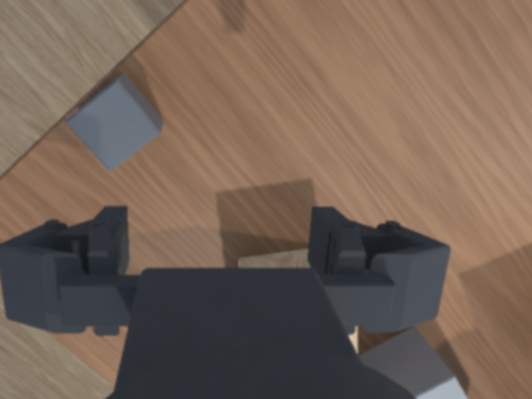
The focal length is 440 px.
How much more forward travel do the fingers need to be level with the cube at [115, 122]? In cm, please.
About 5.8 cm, forward only.
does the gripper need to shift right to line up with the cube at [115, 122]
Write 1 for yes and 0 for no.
0
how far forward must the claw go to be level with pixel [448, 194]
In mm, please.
About 97 mm.
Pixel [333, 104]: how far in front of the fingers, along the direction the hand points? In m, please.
Pixel [333, 104] is 0.095 m ahead.
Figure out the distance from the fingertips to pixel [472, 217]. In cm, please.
Estimated at 19.7 cm.
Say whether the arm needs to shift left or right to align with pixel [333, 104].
Right, that's it.
